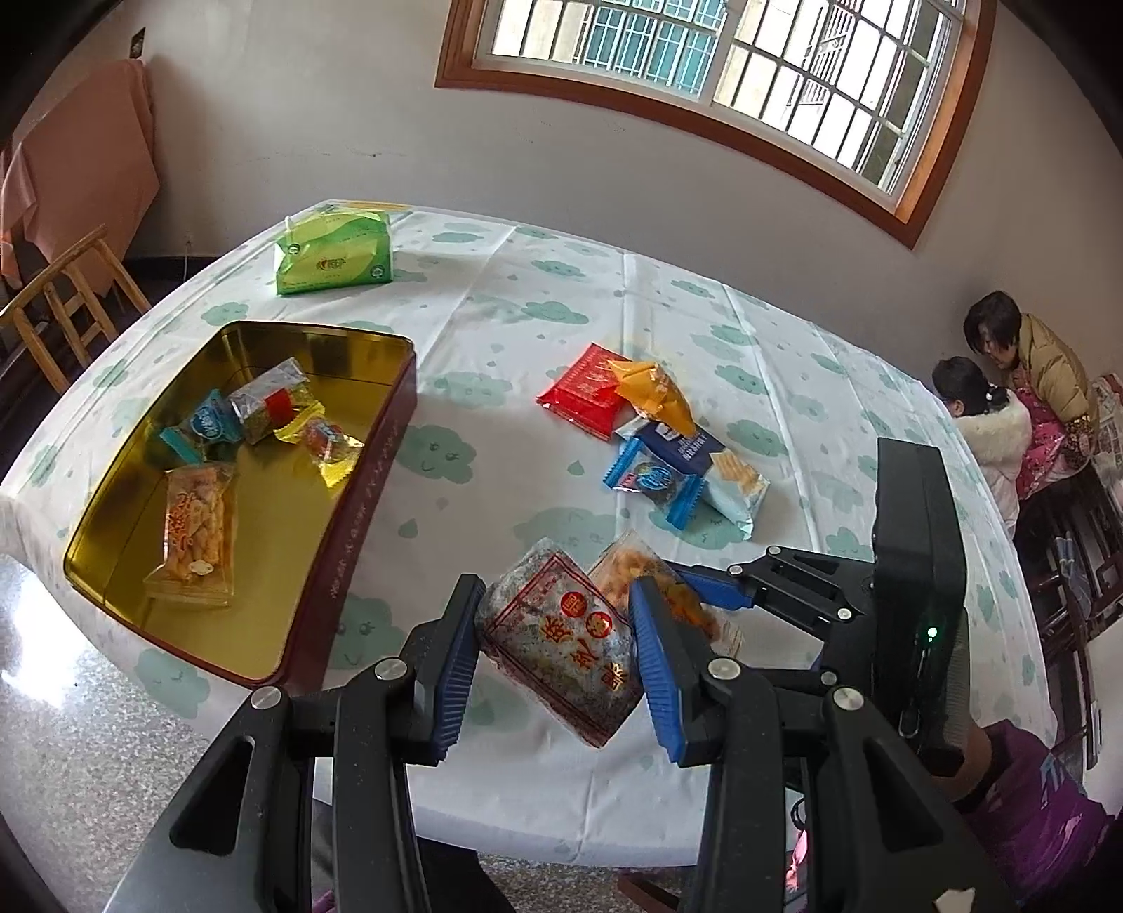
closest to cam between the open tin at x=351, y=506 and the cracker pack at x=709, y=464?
Closer: the open tin
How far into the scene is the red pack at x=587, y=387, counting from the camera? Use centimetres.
Estimated at 34.0 centimetres.
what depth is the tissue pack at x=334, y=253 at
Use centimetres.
Around 36.3 centimetres.
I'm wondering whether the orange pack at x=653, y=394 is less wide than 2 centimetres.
nope
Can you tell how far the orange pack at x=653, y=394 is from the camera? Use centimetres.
Close to 31.4 centimetres.
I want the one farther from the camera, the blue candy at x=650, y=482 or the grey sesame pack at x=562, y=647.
The more distant is the blue candy.
